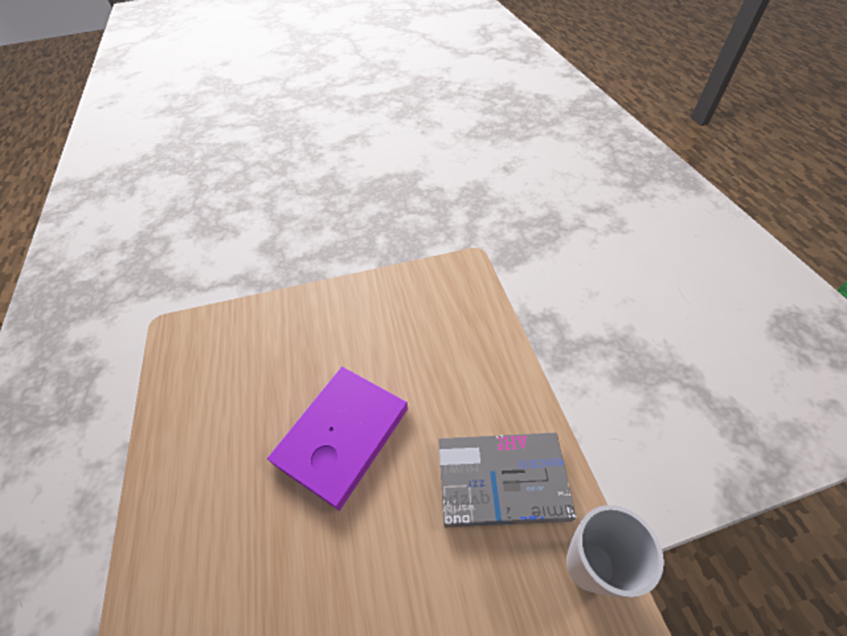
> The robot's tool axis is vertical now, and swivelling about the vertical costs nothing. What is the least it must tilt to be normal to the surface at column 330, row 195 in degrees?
0
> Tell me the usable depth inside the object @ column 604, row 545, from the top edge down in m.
0.076
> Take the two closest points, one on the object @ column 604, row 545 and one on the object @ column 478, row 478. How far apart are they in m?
0.014
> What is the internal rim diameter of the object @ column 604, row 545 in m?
0.051
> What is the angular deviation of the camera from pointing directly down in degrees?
37
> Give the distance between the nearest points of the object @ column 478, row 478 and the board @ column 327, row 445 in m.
0.047
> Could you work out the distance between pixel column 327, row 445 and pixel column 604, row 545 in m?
0.261
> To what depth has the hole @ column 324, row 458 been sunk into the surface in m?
0.004
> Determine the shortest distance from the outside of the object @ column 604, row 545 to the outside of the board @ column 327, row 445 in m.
0.187
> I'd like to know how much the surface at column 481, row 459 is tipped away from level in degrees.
0
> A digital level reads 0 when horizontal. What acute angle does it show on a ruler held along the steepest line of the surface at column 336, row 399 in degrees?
0
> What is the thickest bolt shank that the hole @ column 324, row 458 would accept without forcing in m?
0.026
